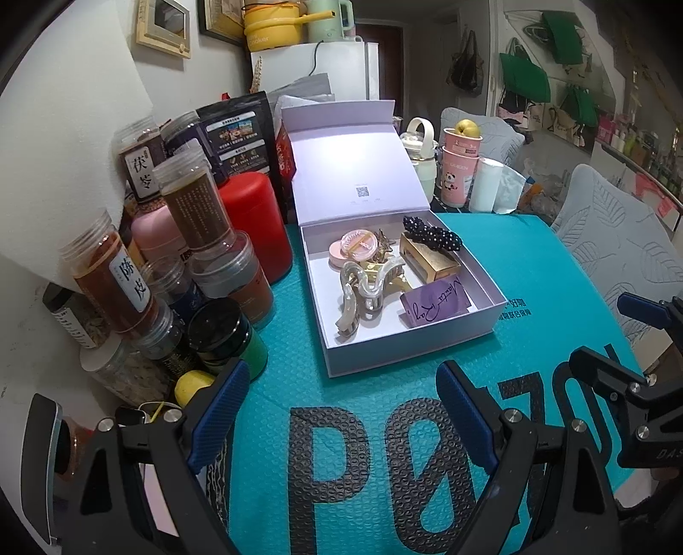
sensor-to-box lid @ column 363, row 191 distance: 40.8 centimetres.
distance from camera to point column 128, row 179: 21.5 centimetres.
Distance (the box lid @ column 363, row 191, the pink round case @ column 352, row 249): 11.0 centimetres.
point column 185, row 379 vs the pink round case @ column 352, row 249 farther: The pink round case @ column 352, row 249.
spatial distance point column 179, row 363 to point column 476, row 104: 245.8 centimetres.
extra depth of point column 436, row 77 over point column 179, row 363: 176.6 centimetres.
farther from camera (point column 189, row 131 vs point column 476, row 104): Point column 476, row 104.
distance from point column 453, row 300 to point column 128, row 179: 43.4 centimetres.
